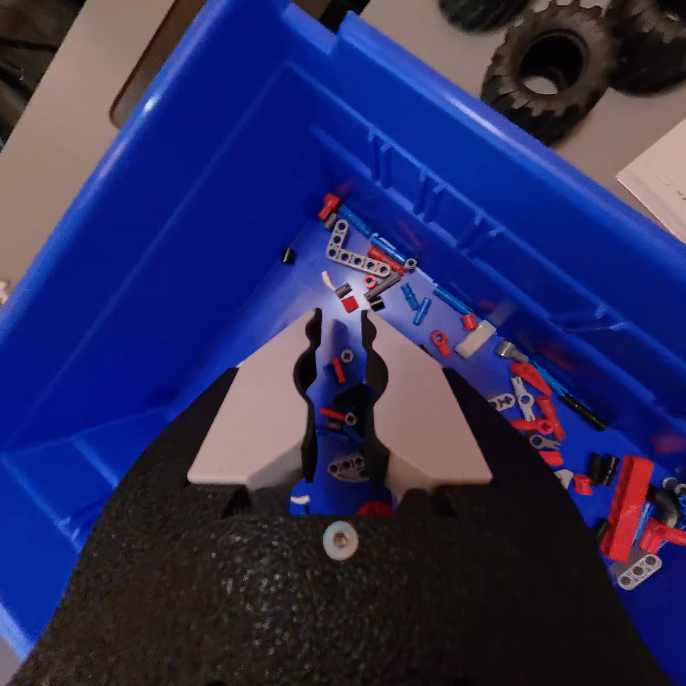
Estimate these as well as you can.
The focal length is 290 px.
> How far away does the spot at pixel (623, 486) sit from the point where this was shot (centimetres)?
14.8
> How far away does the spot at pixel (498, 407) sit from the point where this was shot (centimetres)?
15.6
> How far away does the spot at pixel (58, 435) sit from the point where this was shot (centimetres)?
14.4
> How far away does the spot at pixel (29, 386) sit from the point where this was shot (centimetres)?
11.5
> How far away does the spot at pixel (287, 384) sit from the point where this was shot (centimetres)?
8.9
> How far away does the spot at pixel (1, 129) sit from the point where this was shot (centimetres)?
110.4
